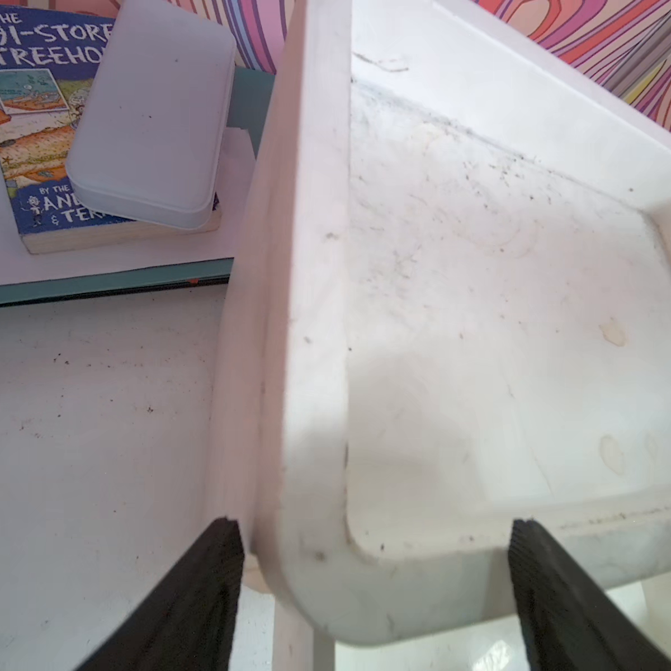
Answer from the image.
the white box at <152, 110> distance from fingertips:
0.335 m
left or right from the jaws to the book at <24, 116>:
left
jaw tips to the book at <24, 116> forward along the gripper's axis:
0.248 m
